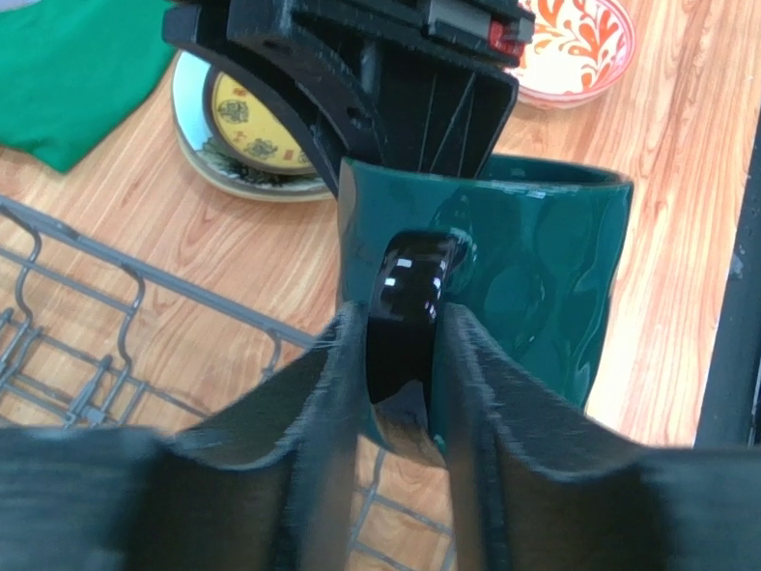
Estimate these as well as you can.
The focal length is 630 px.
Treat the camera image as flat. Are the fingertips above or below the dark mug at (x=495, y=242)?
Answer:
In the camera image, the fingertips are below the dark mug at (x=495, y=242).
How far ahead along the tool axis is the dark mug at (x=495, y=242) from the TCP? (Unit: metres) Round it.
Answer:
About 0.02 metres along the axis.
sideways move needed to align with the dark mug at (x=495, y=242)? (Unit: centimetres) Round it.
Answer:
2 centimetres right, approximately.
